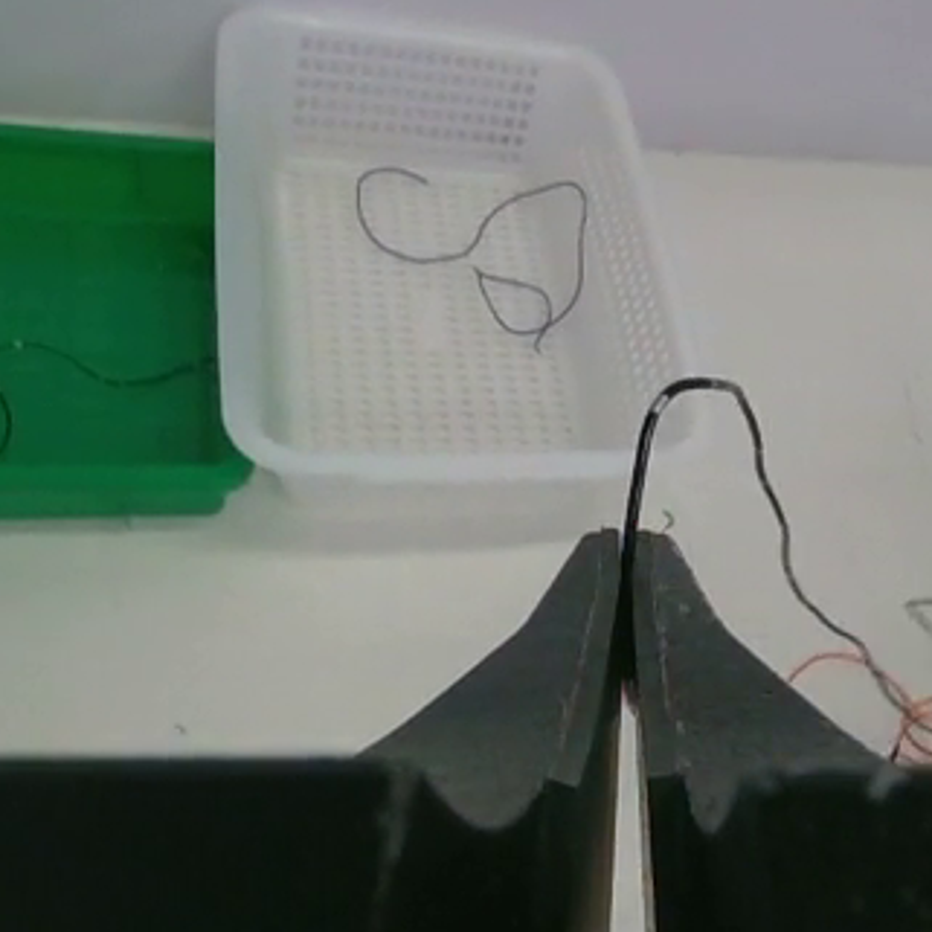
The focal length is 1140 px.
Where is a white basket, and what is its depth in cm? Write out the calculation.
Pixel: (373, 373)
Endpoints: (219, 255), (655, 244)
Apparent size = √((655 - 219)² + (255 - 244)²) = 436 px
Real size ≈ 26.5 cm
Depth = focal length × real size / apparent size = 1140 × 26.5 / 436 = 69.3 cm
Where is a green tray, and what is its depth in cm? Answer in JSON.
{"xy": [56, 242], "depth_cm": 71.3}
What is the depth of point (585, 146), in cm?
80.7
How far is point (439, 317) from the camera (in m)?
0.761
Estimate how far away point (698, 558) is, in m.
0.724
